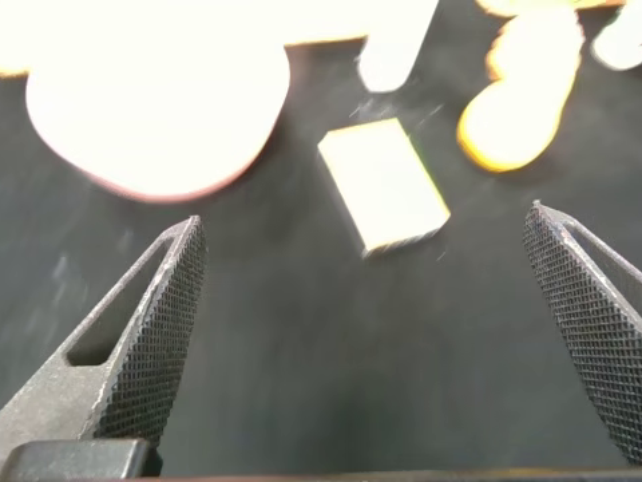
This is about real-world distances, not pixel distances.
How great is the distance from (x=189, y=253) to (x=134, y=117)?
0.239 metres

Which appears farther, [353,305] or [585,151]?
[585,151]

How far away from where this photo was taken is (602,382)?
87mm

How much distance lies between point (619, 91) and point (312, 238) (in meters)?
0.378

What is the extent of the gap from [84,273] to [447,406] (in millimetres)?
248

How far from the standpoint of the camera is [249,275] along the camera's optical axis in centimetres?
29.5

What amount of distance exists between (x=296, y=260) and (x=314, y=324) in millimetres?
48

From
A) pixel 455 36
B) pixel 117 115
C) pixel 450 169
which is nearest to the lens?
pixel 117 115

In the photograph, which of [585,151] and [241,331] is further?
[585,151]

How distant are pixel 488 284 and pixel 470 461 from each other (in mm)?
121

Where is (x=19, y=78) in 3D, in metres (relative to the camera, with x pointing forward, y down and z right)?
(0.343, -0.129, -0.238)

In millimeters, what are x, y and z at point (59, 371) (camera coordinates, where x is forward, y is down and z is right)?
(74, 22, -45)

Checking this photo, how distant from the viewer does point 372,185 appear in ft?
1.060

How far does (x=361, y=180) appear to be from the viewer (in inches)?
12.72

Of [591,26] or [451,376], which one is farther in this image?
[591,26]

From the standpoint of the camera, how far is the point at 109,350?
8.3cm

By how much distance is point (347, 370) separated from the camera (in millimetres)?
275

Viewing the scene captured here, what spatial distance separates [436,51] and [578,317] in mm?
396

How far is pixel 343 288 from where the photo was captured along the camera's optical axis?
0.983 ft

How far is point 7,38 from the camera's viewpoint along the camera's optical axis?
1.033 ft

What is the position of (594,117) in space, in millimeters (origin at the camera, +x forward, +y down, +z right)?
(418, -123, 271)

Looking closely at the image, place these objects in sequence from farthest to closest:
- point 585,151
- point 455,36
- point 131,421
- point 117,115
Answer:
point 455,36 > point 585,151 > point 117,115 > point 131,421

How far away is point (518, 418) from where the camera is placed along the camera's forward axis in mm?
277
